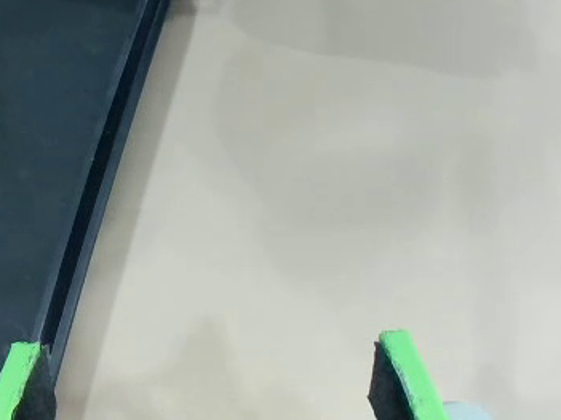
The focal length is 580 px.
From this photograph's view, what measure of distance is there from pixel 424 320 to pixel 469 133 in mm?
99

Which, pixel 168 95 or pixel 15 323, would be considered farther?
pixel 168 95

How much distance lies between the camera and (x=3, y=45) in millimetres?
260

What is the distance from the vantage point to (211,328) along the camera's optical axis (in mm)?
243

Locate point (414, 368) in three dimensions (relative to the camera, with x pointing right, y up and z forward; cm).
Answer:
(3.0, -3.5, 12.3)

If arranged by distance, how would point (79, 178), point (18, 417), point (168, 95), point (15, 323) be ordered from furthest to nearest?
point (168, 95) → point (79, 178) → point (15, 323) → point (18, 417)

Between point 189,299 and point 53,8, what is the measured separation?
6.44 inches

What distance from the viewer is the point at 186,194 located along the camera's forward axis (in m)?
0.257

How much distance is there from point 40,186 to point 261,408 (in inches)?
5.45

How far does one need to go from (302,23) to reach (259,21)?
23 millimetres

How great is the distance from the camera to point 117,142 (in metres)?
0.248

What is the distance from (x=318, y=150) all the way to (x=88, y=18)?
5.25 inches

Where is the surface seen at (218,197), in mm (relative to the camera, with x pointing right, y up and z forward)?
(-28, 6, 259)

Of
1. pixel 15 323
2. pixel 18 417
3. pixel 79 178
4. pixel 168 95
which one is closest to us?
pixel 18 417

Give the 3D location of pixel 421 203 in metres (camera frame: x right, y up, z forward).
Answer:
(0.068, 0.003, 0.272)

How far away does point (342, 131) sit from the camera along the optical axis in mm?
276

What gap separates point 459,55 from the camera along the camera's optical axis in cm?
30.0

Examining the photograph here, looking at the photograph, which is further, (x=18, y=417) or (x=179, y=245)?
(x=179, y=245)

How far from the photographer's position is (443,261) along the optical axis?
26.6 centimetres

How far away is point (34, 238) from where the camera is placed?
0.238m

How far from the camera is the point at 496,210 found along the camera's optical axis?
0.278 metres

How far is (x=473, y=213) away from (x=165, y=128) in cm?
15.5

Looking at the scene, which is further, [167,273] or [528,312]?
[528,312]
